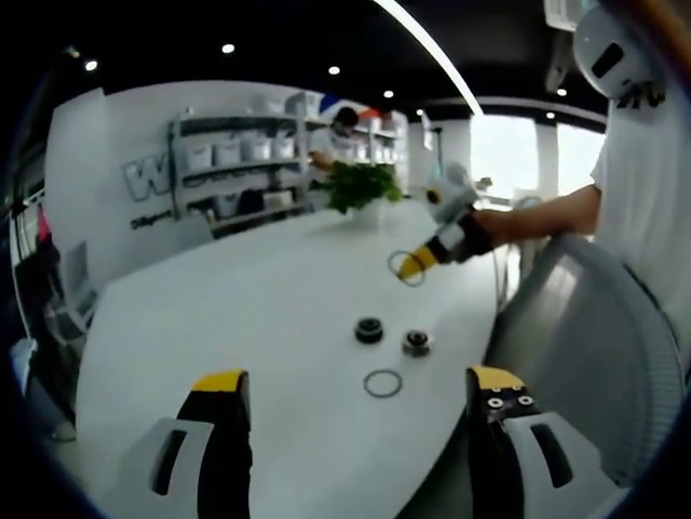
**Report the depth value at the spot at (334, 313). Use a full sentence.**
The camera's distance to the spot at (334, 313) comes out to 0.40 metres.

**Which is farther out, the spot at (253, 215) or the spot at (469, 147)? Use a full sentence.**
Ranking the spot at (253, 215) and the spot at (469, 147) by depth, the farther comes out as the spot at (469, 147).

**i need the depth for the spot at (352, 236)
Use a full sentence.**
The spot at (352, 236) has a depth from the camera of 0.88 metres.

